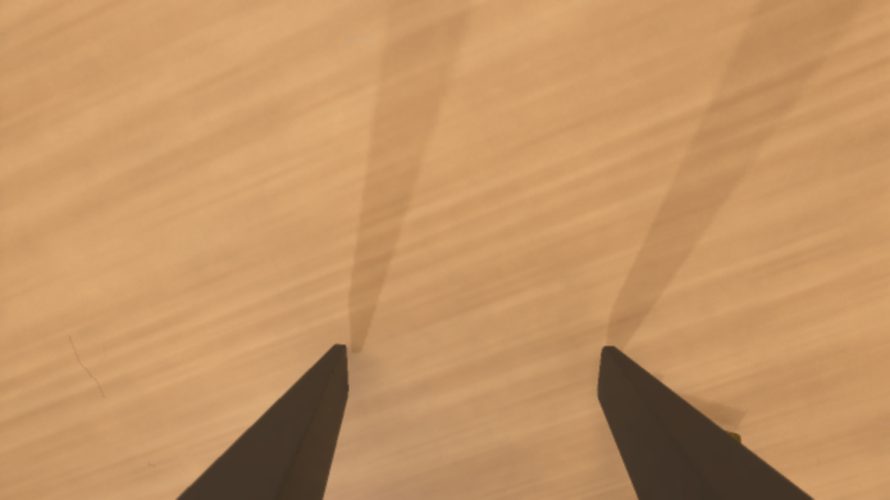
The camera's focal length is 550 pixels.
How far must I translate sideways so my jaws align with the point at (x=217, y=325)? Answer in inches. left: 3 in
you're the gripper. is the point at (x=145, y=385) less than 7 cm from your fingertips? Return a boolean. false
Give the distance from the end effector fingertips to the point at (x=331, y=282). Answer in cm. ~5 cm
